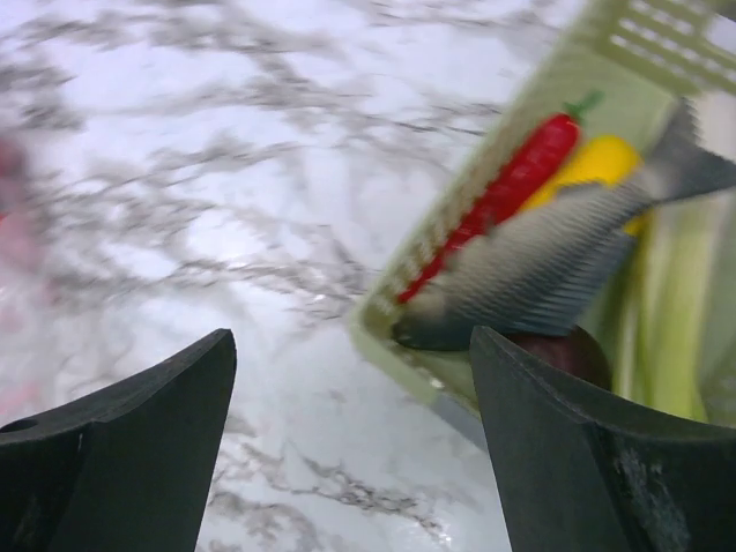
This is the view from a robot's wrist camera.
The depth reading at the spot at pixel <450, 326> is 10.4 in.
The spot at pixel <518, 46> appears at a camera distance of 14.1 in.
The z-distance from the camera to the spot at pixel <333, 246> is 13.7 in.
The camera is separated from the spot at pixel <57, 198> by 15.5 in.
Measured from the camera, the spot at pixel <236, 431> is 13.1 in away.
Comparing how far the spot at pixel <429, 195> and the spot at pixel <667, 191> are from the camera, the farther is the spot at pixel <429, 195>.
